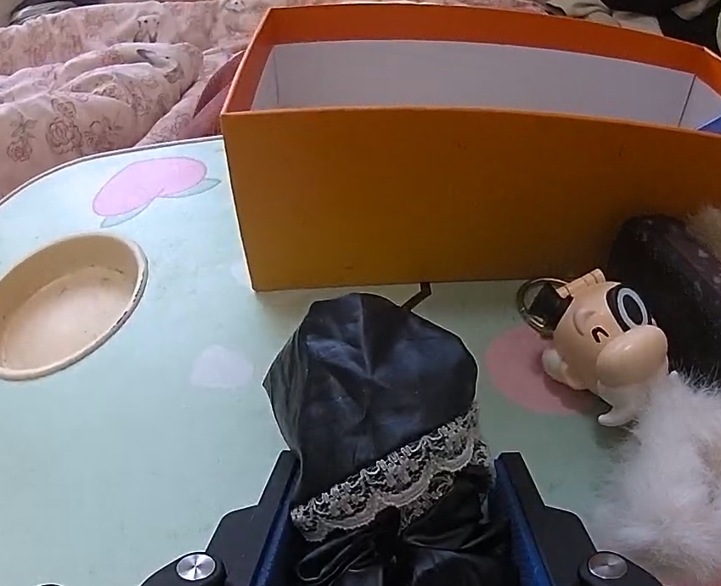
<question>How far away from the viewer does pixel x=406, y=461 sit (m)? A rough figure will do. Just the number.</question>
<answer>0.09</answer>
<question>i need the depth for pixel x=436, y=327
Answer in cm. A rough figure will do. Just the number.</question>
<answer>11</answer>
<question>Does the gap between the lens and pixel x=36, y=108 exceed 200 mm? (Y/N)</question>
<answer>Y.</answer>
